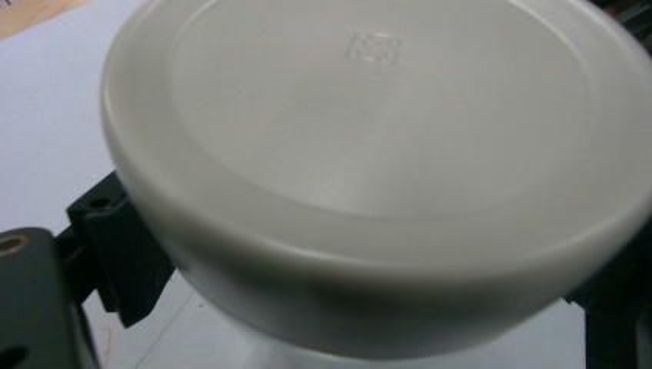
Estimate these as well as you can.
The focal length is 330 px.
Prompt: Checking: how far is point (x=102, y=60) from my camera right now, in cm?
Response: It's 29.2 cm away.

Prompt: At what distance from the camera does point (x=59, y=202) appear, in cm?
Response: Roughly 20.8 cm.

Prompt: Give me the range from the camera to point (x=142, y=308). Use cm.
Response: Maybe 7.8 cm.

Prompt: How far is point (x=59, y=202) located from point (x=34, y=211), in cm?
Response: About 1.3 cm, straight-line.

Prompt: how far away is point (x=100, y=212) from point (x=555, y=315)
Use cm.
Response: My estimate is 22.6 cm.

Prompt: how far behind point (x=100, y=212), depth-wise, is point (x=180, y=292), in cm?
Response: About 11.4 cm.

Prompt: Point (x=142, y=308) and point (x=102, y=60): distance, in cm?
Response: Looks like 29.8 cm.

